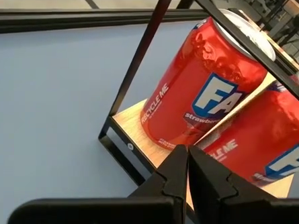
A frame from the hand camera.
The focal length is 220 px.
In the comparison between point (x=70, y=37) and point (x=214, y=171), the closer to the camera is point (x=214, y=171).
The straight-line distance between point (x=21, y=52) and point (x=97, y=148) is 14.6 centimeters.
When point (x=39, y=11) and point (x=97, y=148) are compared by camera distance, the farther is point (x=39, y=11).
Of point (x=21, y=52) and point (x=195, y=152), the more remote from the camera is point (x=21, y=52).
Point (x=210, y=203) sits 6.6 centimeters from the camera.
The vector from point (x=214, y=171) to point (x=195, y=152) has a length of 2.0 centimeters.
